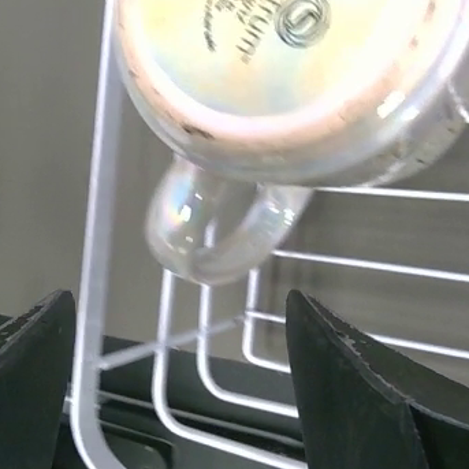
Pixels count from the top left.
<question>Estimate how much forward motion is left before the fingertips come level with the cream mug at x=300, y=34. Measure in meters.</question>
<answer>0.023 m.</answer>
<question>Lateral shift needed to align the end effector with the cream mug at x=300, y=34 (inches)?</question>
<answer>Right: 1.0 in.</answer>
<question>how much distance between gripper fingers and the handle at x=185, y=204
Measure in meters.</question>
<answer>0.027 m.</answer>
